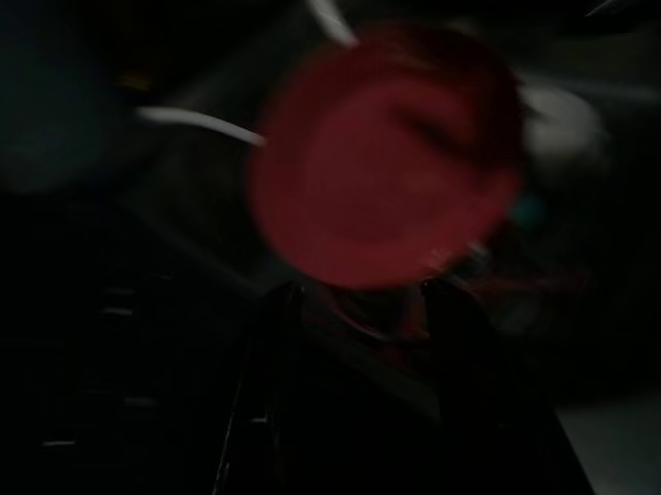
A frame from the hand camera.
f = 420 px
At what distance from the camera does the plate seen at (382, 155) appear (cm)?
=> 31.1
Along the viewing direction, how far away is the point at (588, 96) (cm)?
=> 47.6
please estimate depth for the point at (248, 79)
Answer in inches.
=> 14.5
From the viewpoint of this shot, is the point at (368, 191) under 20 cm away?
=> No
